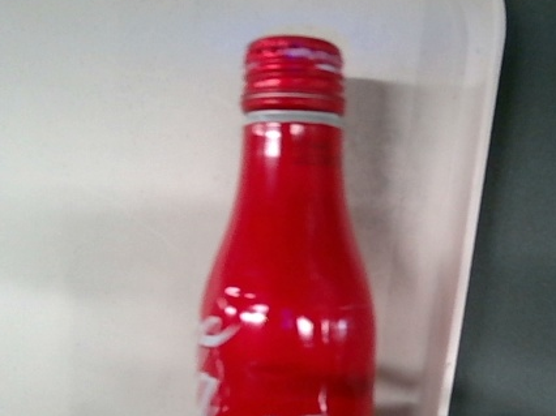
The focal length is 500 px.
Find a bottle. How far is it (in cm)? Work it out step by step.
Position in the image: (295, 351)
Opposite edges: (201, 310), (372, 310)
Apparent size = 372 - 201 = 171 px
True size ≈ 5.0 cm
Distance = focal length × true size / apparent size = 500 × 5.0 / 171 = 14.6 cm
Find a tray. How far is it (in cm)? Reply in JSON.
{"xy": [75, 155], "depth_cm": 19.8}
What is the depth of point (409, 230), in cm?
18.1
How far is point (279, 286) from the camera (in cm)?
13.7
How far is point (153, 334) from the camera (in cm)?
20.1
